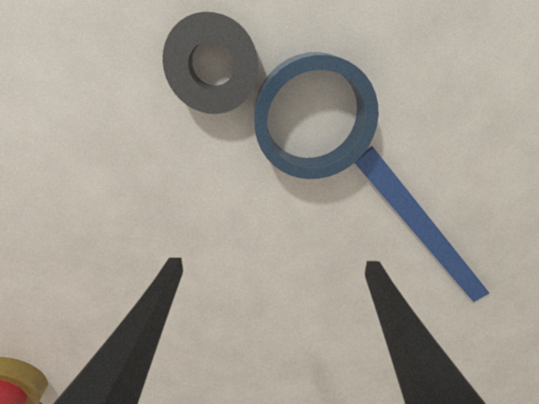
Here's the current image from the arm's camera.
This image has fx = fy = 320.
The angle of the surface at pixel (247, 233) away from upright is 90 deg.
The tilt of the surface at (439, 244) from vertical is 90 deg.
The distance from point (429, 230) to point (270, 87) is 22 centimetres.
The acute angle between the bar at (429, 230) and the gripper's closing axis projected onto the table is 47 deg.
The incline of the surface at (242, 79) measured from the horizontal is 0 deg.
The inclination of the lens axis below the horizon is 61 deg.
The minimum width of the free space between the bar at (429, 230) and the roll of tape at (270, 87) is 1 centimetre.
